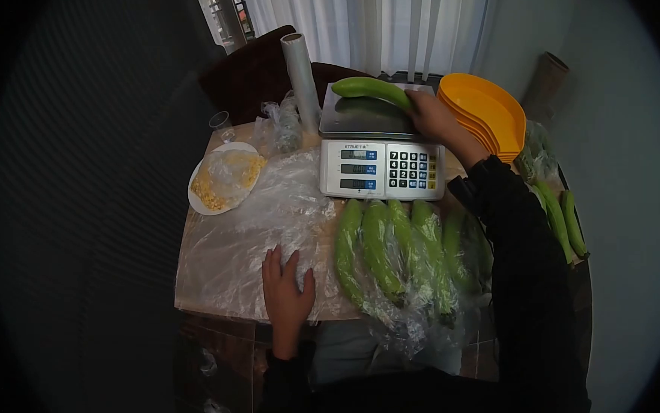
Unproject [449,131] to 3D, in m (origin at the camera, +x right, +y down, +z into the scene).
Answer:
(0.207, -0.131, 0.348)

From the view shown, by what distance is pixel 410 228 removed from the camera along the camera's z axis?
0.44 meters

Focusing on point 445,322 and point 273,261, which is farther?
point 273,261

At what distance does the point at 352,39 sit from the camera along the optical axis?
5.014ft

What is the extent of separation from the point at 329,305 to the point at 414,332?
0.18 meters

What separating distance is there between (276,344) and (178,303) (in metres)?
0.30

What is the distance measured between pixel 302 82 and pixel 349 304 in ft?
1.64

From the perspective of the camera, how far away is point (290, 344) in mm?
378

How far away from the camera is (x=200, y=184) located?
1.801ft

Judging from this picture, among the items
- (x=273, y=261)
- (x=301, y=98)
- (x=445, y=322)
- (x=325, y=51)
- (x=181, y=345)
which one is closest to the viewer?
(x=445, y=322)

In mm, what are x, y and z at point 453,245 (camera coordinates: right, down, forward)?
(246, 77, 409)

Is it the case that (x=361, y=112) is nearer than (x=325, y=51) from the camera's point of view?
Yes

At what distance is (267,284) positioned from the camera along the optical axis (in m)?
0.44

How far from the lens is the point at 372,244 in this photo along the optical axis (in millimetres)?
437

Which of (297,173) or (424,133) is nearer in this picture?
(424,133)

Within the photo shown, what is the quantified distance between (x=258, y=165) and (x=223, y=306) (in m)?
0.36

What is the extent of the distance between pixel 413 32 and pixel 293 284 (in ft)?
6.43

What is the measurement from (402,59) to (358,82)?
65.21 inches

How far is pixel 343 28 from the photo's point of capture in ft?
4.80

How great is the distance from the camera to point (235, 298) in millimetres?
455

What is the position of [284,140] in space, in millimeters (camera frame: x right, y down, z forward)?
(-118, -168, 568)

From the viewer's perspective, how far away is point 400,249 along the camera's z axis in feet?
1.42

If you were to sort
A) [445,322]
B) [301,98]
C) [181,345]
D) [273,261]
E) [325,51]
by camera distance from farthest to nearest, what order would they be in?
[325,51]
[181,345]
[301,98]
[273,261]
[445,322]
